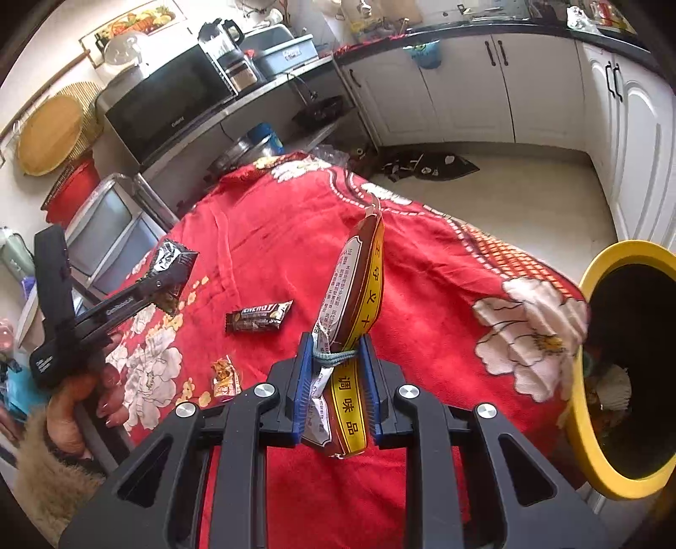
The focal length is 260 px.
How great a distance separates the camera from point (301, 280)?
10.03 inches

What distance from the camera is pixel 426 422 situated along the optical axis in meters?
0.062

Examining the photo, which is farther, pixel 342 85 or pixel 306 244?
pixel 342 85

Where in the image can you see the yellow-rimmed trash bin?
(587, 429)

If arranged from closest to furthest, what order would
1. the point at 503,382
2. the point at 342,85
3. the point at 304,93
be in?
the point at 503,382
the point at 342,85
the point at 304,93

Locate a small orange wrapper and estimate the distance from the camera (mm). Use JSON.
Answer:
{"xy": [225, 378], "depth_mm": 211}

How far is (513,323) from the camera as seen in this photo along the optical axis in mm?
138

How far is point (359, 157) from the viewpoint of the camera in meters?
1.338

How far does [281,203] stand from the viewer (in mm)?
363

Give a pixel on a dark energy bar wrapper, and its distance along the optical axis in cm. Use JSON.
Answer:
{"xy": [259, 317], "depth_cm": 23.1}

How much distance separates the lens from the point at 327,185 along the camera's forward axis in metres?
0.354

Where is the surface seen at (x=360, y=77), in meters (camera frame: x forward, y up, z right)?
(1.120, 1.111, 0.137)

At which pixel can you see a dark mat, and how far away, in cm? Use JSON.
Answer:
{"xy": [427, 165], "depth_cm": 128.4}

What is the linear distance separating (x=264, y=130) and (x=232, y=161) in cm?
23.6

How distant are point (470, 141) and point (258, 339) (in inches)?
57.08

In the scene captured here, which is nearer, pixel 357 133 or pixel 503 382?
pixel 503 382

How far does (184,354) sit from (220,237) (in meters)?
0.219

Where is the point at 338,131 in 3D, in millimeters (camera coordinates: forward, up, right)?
(1461, 929, 14)

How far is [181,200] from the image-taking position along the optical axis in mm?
996

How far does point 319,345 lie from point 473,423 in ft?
0.238

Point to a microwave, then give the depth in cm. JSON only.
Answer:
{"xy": [168, 101], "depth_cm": 56.2}

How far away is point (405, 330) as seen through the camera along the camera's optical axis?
0.172m
